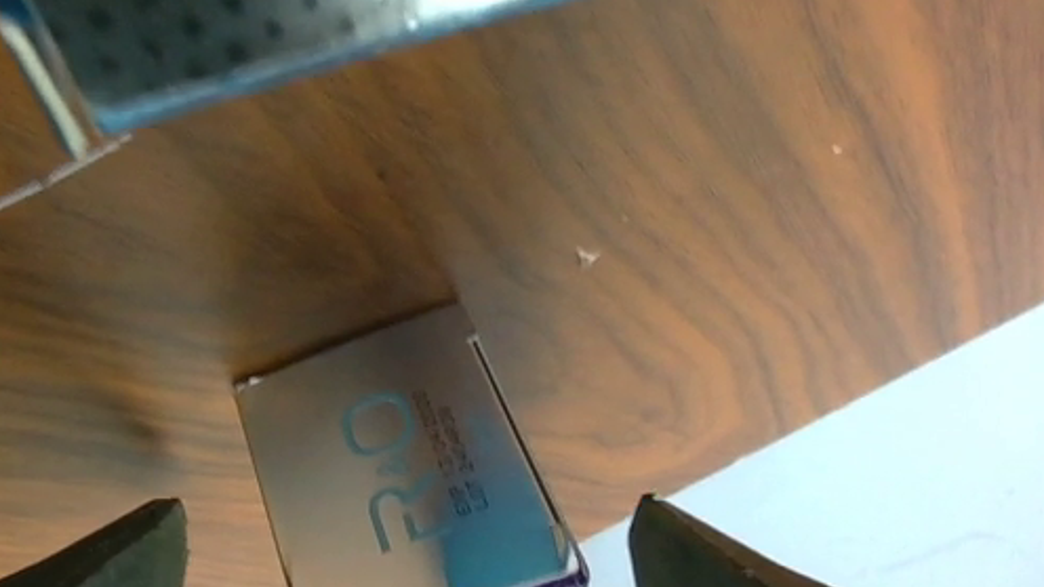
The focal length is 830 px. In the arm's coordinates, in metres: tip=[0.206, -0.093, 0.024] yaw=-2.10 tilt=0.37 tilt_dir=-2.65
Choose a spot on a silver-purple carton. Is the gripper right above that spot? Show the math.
Silver-purple carton: pixel (400, 533)
Where the gripper would land: (398, 476)
Gap right in the image ≈ -0.006 m
Gap up in the image ≈ 0.028 m, ignoring height (the point only appears below the landing spot because of the viewpoint)
Image right, in the arm's axes = (cos(yaw), sin(yaw)) = (cos(-2.10), sin(-2.10)) = (-0.505, -0.863)
Image up, in the arm's axes = (-sin(yaw), cos(yaw)) = (0.863, -0.505)
Move = gap right · image right + gap up · image up = -0.006 · (-0.505, -0.863) + 0.028 · (0.863, -0.505) = (0.027, -0.009) m
New position = tip + move = (0.206, -0.093) + (0.027, -0.009) = (0.233, -0.102) m
Length of the move = √(0.027² + (-0.009)²) = 0.028 m
Lined up (within 0.02 m)? 0.028 ≥ 0.02, so no
